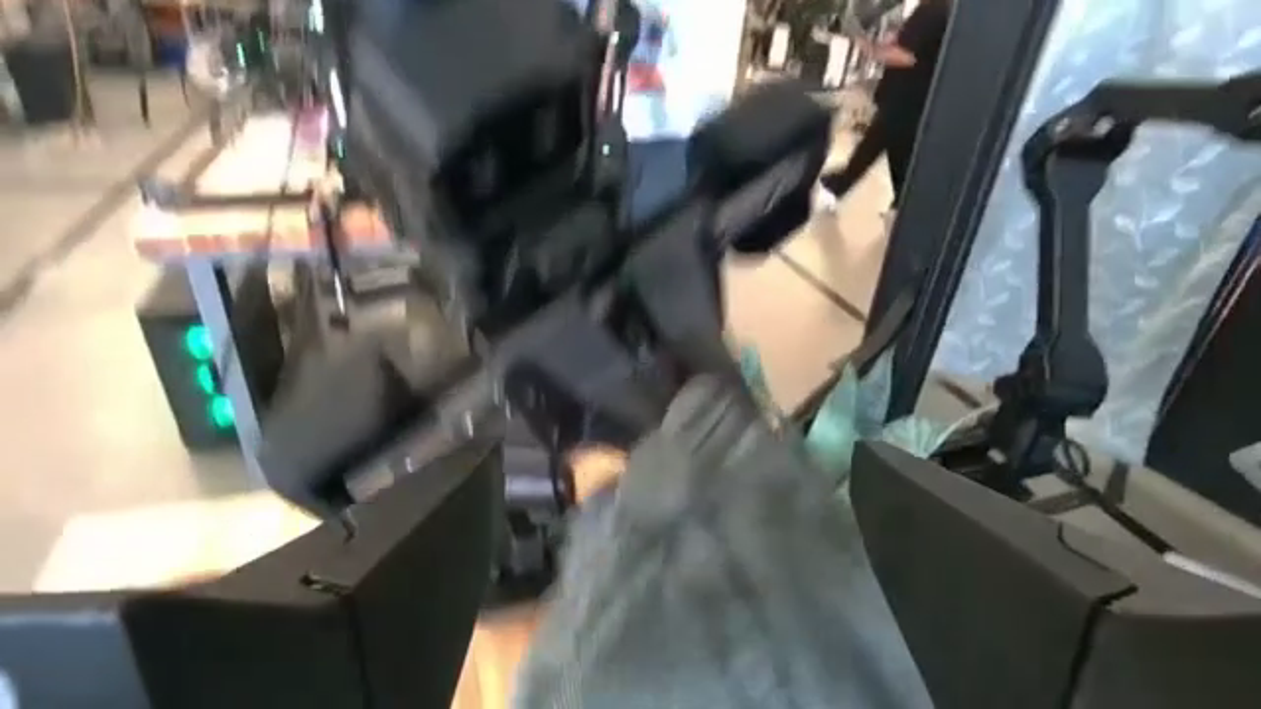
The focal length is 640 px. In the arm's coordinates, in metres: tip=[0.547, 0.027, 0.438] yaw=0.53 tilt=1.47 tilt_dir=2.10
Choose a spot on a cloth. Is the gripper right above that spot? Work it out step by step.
Cloth: at (702, 583)
Spot straight below the gripper: (686, 586)
Error right in the picture ≈ 0.003 m
Error up in the picture ≈ 0.002 m
Picture right, in the arm's axes = (cos(yaw), sin(yaw)) = (cos(0.53), sin(0.53)) = (0.863, 0.506)
Picture up, in the arm's axes = (-sin(yaw), cos(yaw)) = (-0.506, 0.863)
Move = error right × picture right + error up × picture up = 0.003 × (0.863, 0.506) + 0.002 × (-0.506, 0.863) = (0.002, 0.003) m
Goal = tip + move = (0.547, 0.027) + (0.002, 0.003) = (0.549, 0.030) m
Distance to move = √(0.002² + 0.003²) = 0.004 m
Lined up (within 0.02 m)? 0.004 < 0.02, so yes
